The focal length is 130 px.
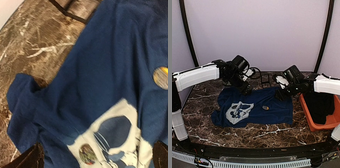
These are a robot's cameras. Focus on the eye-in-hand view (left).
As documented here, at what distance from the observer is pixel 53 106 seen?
247 millimetres

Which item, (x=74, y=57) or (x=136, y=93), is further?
(x=74, y=57)

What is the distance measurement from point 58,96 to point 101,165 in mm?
156

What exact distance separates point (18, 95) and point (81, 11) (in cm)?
23.5

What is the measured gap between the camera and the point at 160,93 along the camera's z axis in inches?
8.02

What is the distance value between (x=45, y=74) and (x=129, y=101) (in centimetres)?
18.3

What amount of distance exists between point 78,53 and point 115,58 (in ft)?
0.240

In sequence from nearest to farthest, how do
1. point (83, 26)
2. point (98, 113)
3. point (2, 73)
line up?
point (98, 113), point (83, 26), point (2, 73)

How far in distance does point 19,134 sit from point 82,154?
0.150 m

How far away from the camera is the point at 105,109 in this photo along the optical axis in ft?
0.764

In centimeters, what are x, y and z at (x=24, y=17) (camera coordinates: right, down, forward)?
(-17.4, -18.5, 31.5)

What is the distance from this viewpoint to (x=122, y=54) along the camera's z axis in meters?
0.230

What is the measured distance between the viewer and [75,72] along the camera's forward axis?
254 mm

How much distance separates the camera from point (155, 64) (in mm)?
212

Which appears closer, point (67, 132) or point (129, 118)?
point (129, 118)

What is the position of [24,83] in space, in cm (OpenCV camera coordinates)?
(-13.1, -0.1, 26.9)

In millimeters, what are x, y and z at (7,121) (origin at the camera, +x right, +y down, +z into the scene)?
(-207, 100, 302)

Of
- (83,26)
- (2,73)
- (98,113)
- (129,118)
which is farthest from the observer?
(2,73)

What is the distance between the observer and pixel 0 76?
31.8cm

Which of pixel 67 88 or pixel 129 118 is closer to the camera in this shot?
pixel 129 118

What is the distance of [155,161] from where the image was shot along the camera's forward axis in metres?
0.080

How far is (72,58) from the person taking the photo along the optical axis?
0.258m

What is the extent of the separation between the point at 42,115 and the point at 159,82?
0.230 meters
